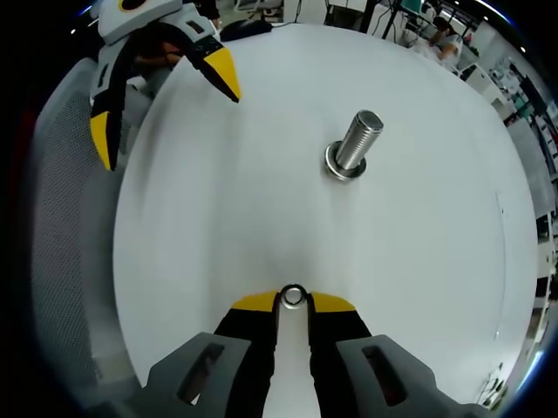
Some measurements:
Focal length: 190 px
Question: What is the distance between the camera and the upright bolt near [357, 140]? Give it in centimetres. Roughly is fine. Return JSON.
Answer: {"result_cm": 11}

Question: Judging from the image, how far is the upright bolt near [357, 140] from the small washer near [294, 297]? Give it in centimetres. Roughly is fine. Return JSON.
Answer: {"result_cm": 12}

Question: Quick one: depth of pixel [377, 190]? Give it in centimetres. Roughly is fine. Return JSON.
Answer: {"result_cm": 15}

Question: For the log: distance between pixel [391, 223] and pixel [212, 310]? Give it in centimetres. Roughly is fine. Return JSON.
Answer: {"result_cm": 17}

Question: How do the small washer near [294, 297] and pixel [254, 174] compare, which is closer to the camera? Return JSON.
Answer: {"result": "small washer near [294, 297]"}

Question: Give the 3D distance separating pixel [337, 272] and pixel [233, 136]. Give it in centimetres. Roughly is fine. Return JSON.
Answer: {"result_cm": 15}

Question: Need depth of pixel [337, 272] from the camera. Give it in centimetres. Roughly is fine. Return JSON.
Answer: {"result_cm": 13}

